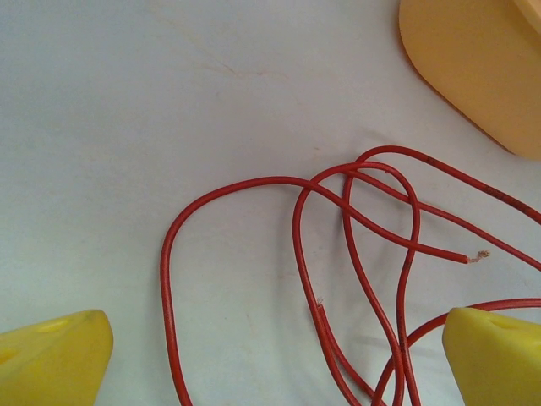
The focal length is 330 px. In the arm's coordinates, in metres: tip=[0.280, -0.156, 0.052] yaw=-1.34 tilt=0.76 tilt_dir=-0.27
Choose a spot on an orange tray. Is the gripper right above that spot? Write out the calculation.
Orange tray: at (482, 68)
Where the gripper would land: (237, 311)
Gap right in the picture ≈ 0.106 m
Gap up in the picture ≈ 0.106 m
Picture right, in the arm's axes = (cos(yaw), sin(yaw)) = (cos(-1.34), sin(-1.34)) = (0.229, -0.973)
Picture up, in the arm's axes = (-sin(yaw), cos(yaw)) = (0.973, 0.229)
Move = gap right · picture right + gap up · picture up = 0.106 · (0.229, -0.973) + 0.106 · (0.973, 0.229) = (0.127, -0.079) m
Goal = tip + move = (0.280, -0.156) + (0.127, -0.079) = (0.407, -0.235) m
Length of the move = √(0.127² + (-0.079)²) = 0.150 m
Lined up (within 0.02 m)? 0.150 ≥ 0.02, so no
